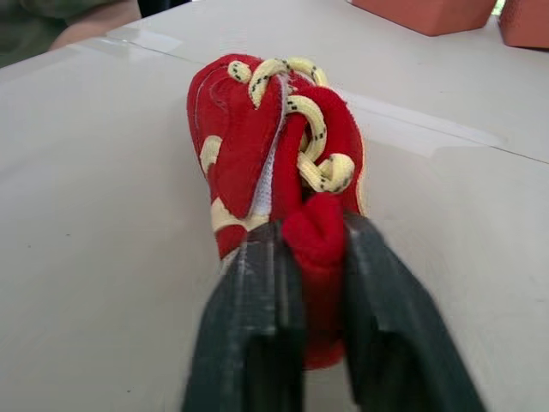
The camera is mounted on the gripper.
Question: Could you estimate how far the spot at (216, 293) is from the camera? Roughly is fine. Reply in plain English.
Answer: Relative to the camera, the spot at (216, 293) sits at a depth of 0.06 m.

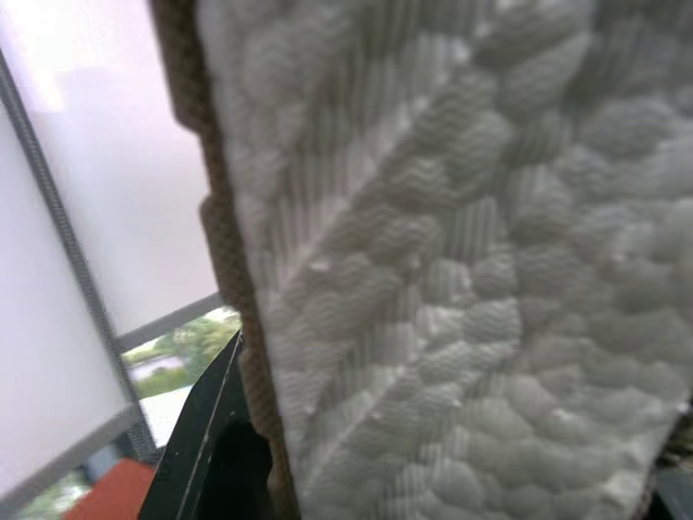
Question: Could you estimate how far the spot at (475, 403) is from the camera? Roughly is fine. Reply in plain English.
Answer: Relative to the camera, the spot at (475, 403) sits at a depth of 0.05 m.

